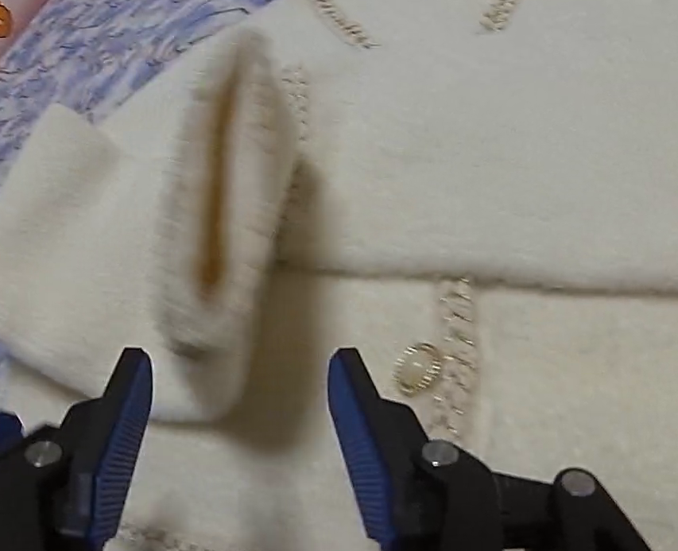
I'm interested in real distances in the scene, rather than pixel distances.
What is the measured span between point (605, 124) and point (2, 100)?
0.762 m

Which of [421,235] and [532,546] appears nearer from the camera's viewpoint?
[532,546]

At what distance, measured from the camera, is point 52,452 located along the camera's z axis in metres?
0.070

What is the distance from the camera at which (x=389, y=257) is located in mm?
226

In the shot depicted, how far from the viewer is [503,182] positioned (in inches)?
8.86

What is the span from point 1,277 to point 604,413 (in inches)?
12.78

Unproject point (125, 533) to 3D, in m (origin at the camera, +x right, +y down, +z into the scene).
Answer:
(-0.099, 0.133, 0.203)

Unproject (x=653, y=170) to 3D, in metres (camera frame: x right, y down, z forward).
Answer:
(0.155, -0.045, 0.196)

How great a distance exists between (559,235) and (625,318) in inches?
1.89

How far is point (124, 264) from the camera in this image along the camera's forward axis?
0.284 m

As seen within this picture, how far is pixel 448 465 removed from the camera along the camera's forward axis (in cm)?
8.0

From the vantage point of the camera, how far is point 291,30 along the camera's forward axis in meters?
0.343

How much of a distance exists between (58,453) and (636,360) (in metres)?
0.193

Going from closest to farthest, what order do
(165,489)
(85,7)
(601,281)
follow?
1. (601,281)
2. (165,489)
3. (85,7)

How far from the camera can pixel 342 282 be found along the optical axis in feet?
0.756

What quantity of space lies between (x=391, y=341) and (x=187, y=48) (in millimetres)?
363

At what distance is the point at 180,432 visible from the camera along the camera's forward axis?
0.729 feet

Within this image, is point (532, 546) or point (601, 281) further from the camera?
point (601, 281)

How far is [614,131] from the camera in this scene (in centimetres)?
21.4

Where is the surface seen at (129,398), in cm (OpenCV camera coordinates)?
(-4.3, 2.7, 9.3)

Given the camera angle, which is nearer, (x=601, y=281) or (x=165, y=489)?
(x=601, y=281)

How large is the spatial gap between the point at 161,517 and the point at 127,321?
114 mm

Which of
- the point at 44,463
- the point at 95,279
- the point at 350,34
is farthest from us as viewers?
the point at 350,34
